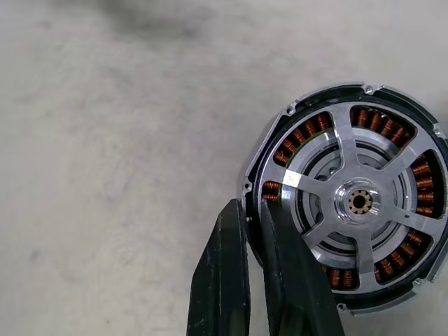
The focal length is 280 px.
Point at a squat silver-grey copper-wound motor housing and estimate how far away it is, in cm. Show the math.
Pixel: (351, 160)
Endpoints: (344, 84), (344, 309)
Size in pixels = 309 − 84 = 225 px
Real size ≈ 7.7 cm
Depth = focal length × real size / size in pixels = 280 × 7.7 / 225 = 9.6 cm
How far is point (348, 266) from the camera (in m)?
0.097
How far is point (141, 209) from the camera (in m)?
0.151
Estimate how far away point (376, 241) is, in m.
0.097
